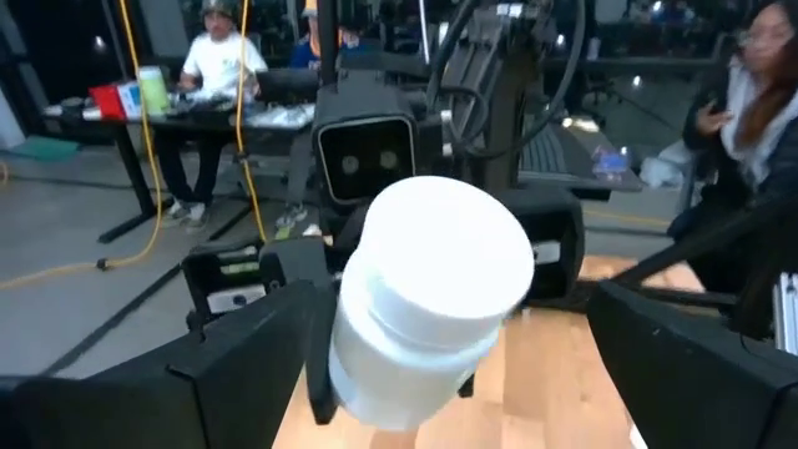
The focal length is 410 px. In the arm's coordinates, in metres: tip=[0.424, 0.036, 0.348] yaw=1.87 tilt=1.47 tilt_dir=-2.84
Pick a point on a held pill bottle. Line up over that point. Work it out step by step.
Held pill bottle: pixel (424, 299)
Where the gripper would land: (440, 299)
Gap right in the picture ≈ -0.007 m
Gap up in the picture ≈ -0.028 m
Picture right, in the arm's axes = (cos(yaw), sin(yaw)) = (cos(1.87), sin(1.87)) = (-0.295, 0.956)
Picture up, in the arm's axes = (-sin(yaw), cos(yaw)) = (-0.956, -0.295)
Move = gap right × picture right + gap up × picture up = -0.007 × (-0.295, 0.956) + (-0.028) × (-0.956, -0.295) = (0.029, 0.002) m
Target = tip + move = (0.424, 0.036) + (0.029, 0.002) = (0.453, 0.038) m
Distance to move = √(0.029² + 0.002²) = 0.029 m
Lined up to begin with (within 0.02 m)? 0.029 ≥ 0.02, so no
